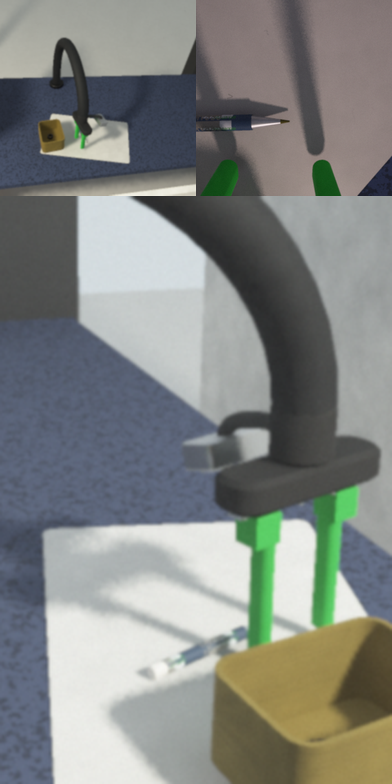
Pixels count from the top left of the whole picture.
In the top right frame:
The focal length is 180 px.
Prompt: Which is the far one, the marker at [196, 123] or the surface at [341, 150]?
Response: The surface at [341, 150]

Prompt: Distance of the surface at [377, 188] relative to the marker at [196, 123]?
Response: 16.0 centimeters

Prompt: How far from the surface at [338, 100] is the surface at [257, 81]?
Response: 6.1 centimeters

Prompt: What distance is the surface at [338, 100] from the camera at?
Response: 13.5 centimeters

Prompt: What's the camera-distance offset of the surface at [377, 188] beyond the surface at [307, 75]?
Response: 3.2 centimeters

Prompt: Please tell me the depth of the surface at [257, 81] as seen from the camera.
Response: 12.9 centimeters

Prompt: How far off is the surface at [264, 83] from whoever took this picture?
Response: 13.0 centimeters

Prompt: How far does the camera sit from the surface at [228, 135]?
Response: 14.1 centimeters

